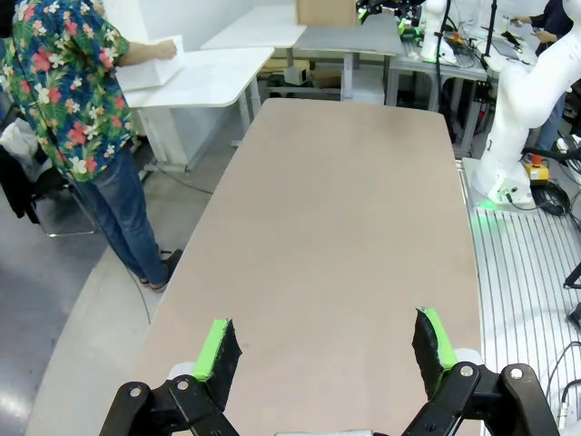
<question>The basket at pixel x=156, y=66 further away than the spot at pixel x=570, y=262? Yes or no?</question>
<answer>yes</answer>
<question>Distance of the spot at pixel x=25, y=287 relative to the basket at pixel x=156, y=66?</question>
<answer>1.75 m</answer>
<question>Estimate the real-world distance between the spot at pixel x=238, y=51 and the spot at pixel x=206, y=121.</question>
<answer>0.99 m</answer>
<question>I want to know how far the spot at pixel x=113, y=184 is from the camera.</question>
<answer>1.10 m</answer>
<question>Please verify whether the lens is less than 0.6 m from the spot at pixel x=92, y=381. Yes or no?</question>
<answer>no</answer>
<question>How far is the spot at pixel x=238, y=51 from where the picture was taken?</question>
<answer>1.53 m</answer>
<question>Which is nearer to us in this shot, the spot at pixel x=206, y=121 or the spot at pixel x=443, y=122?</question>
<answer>the spot at pixel x=443, y=122</answer>
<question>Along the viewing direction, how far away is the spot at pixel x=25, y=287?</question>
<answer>1.72 m</answer>
